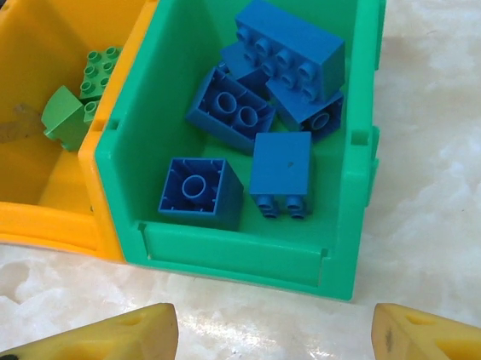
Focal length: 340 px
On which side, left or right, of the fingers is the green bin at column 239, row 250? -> left
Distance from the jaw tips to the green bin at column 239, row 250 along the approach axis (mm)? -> 62 mm
